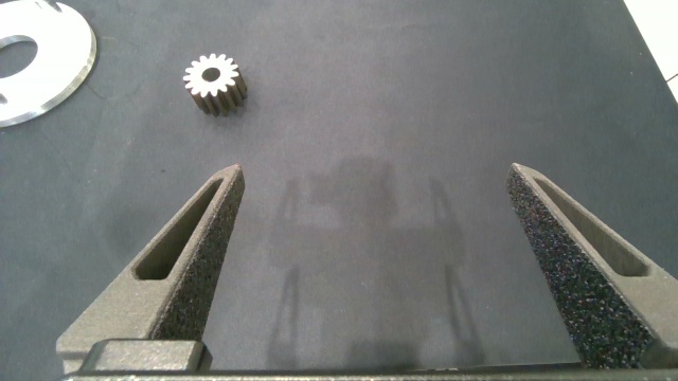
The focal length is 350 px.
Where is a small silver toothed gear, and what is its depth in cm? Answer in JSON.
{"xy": [213, 78], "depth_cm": 27.1}
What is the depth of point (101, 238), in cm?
24.0
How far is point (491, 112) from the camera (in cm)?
27.8
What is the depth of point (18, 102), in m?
0.28
